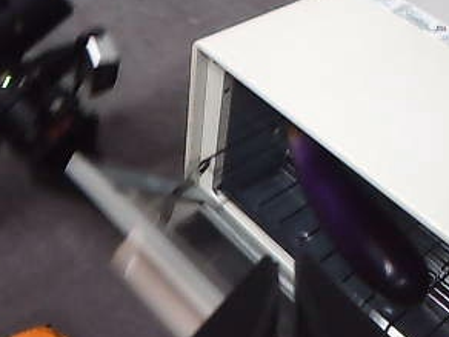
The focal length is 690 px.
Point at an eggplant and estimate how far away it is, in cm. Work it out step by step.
Location: (379, 250)
Edge pixels: (329, 236), (372, 198)
Span in the image = √((372 − 329)² + (236 − 198)²) = 57 px
Physical span ≈ 4.7 cm
Depth = focal length × physical span / span in the image = 690 × 4.7 / 57 = 56.9 cm
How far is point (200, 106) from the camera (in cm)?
56.6
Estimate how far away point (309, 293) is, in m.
0.10
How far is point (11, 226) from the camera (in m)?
0.62
